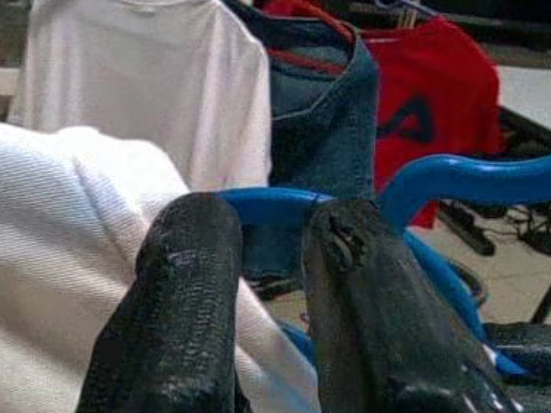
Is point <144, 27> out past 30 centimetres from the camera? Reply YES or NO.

YES.

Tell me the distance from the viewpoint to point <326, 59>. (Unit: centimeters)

77.2 centimetres.

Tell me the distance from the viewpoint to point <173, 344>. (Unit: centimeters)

6.2 centimetres.

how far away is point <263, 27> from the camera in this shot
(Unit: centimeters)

76.4 centimetres.

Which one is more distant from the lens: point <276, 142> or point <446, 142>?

Point <446, 142>.

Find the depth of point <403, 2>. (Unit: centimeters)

84.2 centimetres.

